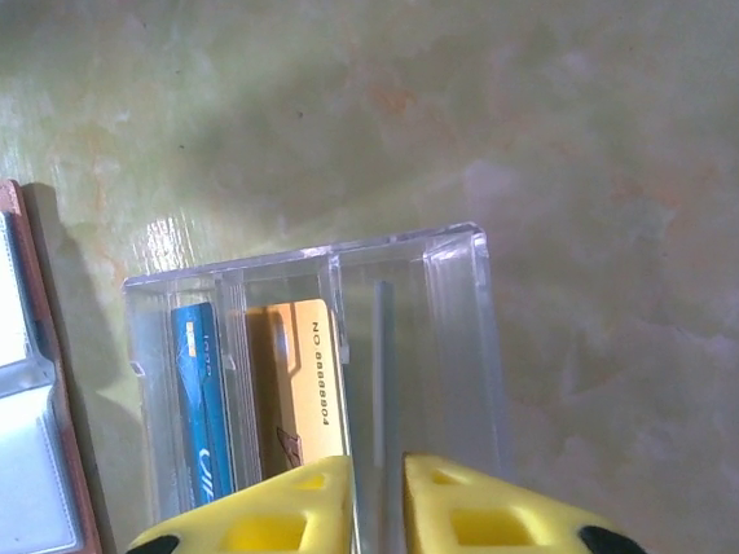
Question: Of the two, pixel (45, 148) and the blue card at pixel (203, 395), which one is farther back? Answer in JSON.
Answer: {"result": "pixel (45, 148)"}

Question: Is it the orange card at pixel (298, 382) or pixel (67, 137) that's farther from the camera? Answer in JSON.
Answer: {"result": "pixel (67, 137)"}

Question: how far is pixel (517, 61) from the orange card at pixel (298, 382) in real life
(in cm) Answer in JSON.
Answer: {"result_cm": 12.3}

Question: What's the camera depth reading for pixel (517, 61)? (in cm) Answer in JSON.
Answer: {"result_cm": 16.4}

